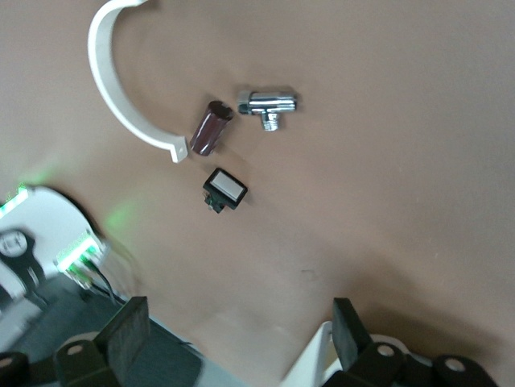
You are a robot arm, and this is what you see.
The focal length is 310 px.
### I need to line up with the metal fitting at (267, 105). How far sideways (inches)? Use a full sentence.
The TCP must translate sideways to align with the metal fitting at (267, 105), by 0.7 in to the right.

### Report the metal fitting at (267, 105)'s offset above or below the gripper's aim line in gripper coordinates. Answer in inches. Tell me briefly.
It's 5.5 in up.

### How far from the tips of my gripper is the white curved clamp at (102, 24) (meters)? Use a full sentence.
The white curved clamp at (102, 24) is located 0.325 m from the end effector's fingertips.

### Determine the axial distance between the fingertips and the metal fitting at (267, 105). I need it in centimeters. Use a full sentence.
The fingertips would come level with the metal fitting at (267, 105) after a forward move of 15.6 cm.

